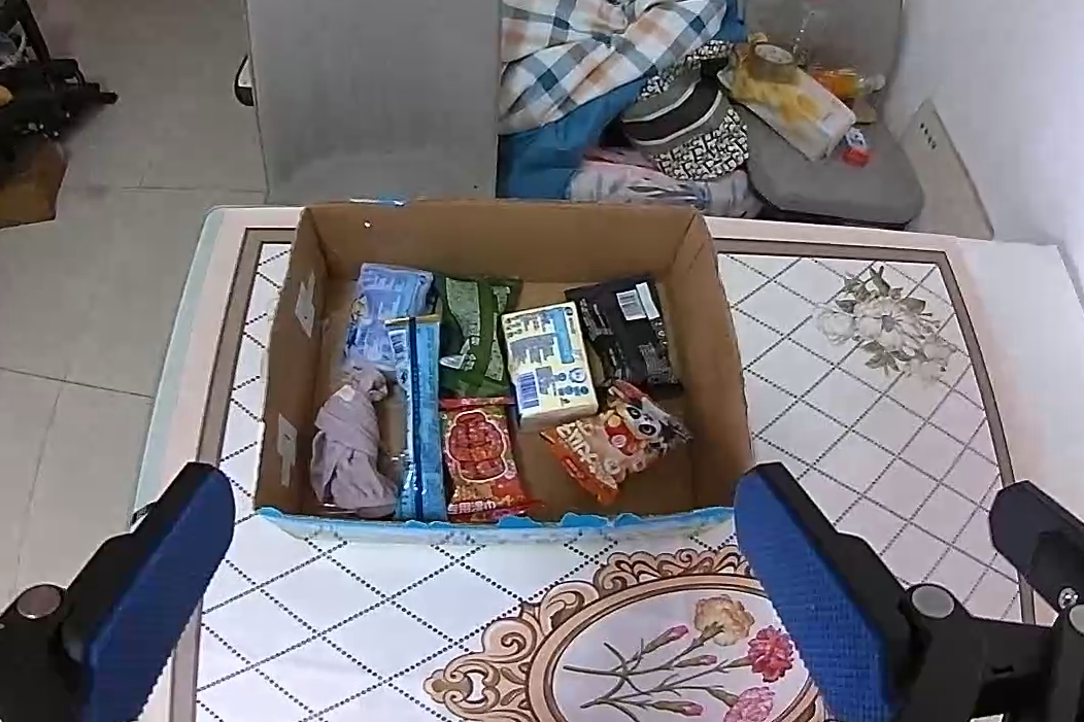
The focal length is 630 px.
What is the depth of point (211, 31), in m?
2.002
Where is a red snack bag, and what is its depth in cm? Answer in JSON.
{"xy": [477, 455], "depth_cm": 47.9}
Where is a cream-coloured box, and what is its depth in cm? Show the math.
Position in the image: (547, 363)
Edges: (536, 308), (561, 422)
Apparent size = sqrt((561 - 536)^2 + (422 - 308)^2) = 117 px
Physical size: about 9.7 cm
Depth = focal length * physical size / apparent size = 630 * 9.7 / 117 = 52.2 cm
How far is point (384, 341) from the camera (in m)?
0.508
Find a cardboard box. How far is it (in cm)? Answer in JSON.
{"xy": [496, 244], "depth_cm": 54.6}
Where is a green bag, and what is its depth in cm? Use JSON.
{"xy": [472, 332], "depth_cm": 50.7}
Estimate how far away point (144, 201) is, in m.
1.573
